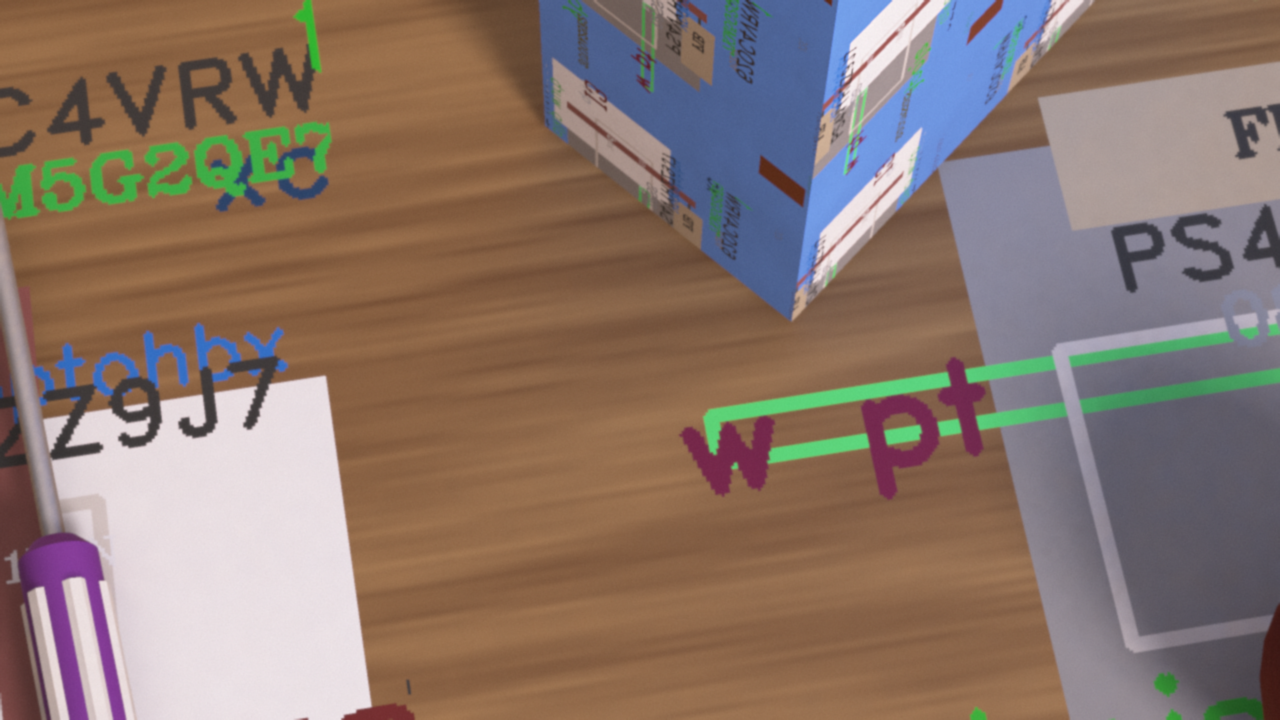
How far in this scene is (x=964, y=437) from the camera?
1.618 feet

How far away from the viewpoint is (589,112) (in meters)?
0.49

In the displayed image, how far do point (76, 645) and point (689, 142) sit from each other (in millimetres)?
134

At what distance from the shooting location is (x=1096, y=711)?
0.47 metres

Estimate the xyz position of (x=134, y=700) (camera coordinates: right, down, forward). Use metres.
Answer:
(-0.086, 0.058, 0.473)

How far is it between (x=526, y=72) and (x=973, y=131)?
0.09m

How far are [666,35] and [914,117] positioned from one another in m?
0.05

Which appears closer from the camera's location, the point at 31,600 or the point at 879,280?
the point at 31,600

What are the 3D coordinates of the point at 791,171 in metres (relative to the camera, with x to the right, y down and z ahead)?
(0.025, -0.031, 0.452)

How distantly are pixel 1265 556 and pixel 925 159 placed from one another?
0.305ft

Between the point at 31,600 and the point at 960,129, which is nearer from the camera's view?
the point at 31,600

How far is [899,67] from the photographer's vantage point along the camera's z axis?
0.45 metres

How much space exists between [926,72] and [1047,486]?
80 millimetres

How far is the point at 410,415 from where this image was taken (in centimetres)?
49.4

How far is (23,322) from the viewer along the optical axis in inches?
19.36

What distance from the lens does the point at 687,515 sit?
0.49 m

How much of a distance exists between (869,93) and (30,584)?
16.3 cm

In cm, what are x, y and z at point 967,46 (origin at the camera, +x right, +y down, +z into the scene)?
(5.6, -5.4, 47.2)

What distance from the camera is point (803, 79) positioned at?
0.42 m

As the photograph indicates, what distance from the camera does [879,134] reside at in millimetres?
464
